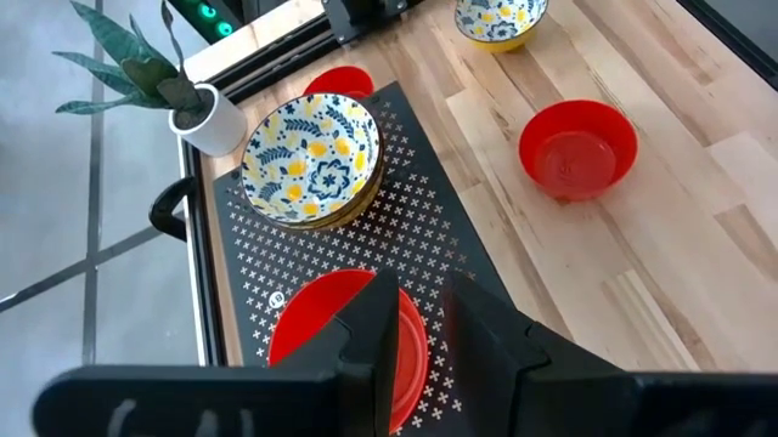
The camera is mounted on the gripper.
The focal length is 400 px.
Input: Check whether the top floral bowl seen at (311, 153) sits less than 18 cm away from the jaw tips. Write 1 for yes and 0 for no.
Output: 0
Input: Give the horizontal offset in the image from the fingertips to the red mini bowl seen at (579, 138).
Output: That's 21.7 cm to the right.
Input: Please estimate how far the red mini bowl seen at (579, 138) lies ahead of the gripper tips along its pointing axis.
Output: Approx. 38.8 cm.
